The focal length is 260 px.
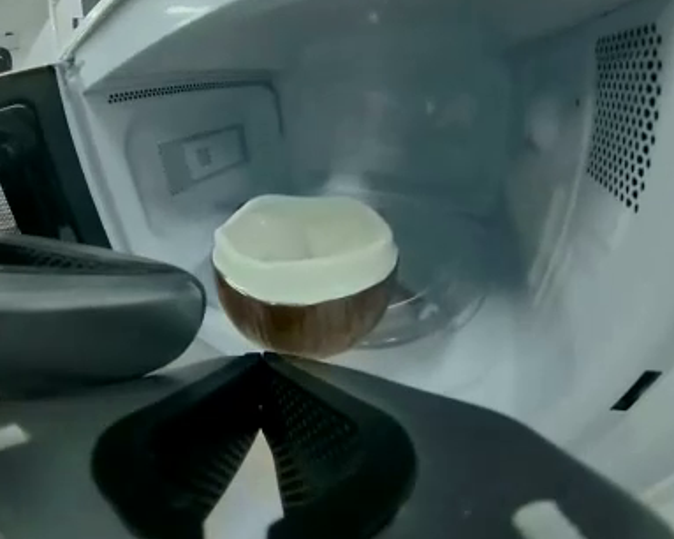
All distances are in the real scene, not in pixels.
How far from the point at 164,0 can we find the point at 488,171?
12.66 inches

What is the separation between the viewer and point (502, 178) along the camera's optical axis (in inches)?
10.62

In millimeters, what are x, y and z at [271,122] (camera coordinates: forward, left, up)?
(310, 80, 194)

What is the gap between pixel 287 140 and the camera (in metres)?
0.336

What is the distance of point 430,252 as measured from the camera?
0.255m

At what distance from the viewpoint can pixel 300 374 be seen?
0.304 ft

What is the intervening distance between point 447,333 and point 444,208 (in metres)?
0.177

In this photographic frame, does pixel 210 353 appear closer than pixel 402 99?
Yes

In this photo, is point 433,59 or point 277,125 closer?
point 433,59

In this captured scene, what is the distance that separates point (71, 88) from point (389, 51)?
297 millimetres

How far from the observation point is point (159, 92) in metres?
0.153

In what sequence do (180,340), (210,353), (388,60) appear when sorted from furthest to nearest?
(388,60) > (210,353) > (180,340)

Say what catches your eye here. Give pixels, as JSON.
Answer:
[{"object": "cup", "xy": [307, 275]}, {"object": "open white microwave", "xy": [627, 43]}]

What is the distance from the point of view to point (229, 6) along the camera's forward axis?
54 millimetres

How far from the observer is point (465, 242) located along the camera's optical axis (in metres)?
0.264

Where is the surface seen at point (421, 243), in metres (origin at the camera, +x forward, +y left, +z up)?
(0.264, -0.083, 0.024)

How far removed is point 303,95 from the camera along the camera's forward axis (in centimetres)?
30.1

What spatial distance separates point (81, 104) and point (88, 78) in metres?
0.026
